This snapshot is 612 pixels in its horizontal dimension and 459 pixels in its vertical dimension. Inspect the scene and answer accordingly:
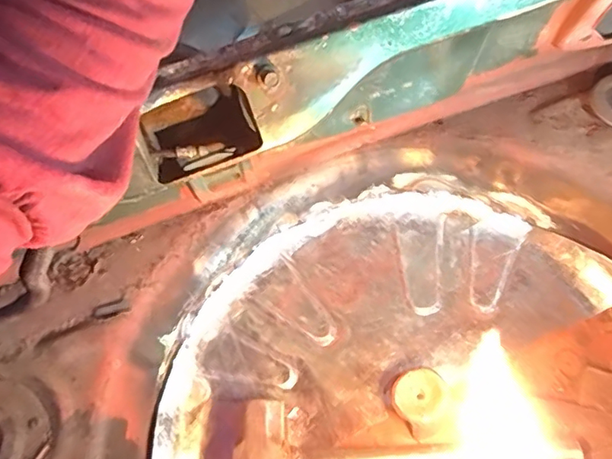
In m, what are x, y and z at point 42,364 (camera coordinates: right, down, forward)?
(-0.247, 0.128, 0.518)

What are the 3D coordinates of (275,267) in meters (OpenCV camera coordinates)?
(-0.036, 0.048, 0.668)

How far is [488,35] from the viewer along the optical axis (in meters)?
0.508

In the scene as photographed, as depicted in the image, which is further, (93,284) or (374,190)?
(374,190)

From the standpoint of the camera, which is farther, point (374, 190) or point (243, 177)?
point (374, 190)

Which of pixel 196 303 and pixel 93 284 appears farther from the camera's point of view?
pixel 196 303

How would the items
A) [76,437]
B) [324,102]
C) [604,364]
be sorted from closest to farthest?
[324,102], [76,437], [604,364]

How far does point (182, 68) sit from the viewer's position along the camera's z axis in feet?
1.152

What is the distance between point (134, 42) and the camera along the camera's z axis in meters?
0.249

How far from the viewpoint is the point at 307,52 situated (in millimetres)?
346

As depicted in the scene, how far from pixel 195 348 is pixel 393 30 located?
427 millimetres

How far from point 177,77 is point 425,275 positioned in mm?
409

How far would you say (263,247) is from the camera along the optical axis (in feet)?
2.183

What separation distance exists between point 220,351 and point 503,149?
0.403 m

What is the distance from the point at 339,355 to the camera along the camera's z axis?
61.2 centimetres

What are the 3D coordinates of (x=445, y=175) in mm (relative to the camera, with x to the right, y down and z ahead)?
(175, -67, 646)

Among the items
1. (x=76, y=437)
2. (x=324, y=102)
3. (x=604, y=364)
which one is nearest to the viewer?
(x=324, y=102)

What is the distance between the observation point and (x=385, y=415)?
563mm

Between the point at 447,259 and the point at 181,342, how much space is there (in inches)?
13.26

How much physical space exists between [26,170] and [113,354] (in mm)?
357

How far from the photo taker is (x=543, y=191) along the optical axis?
0.608m

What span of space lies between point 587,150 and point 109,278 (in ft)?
1.756

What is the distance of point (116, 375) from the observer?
515 millimetres
